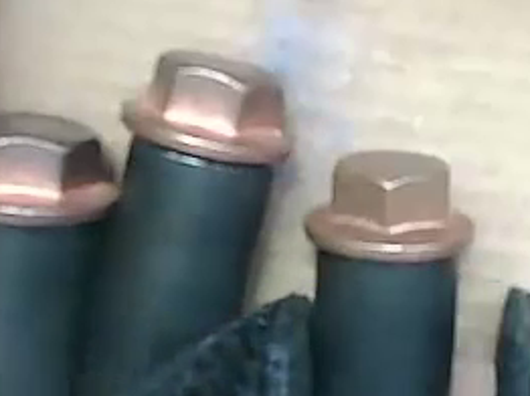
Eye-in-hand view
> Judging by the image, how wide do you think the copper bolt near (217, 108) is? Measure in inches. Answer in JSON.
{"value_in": 0.6}
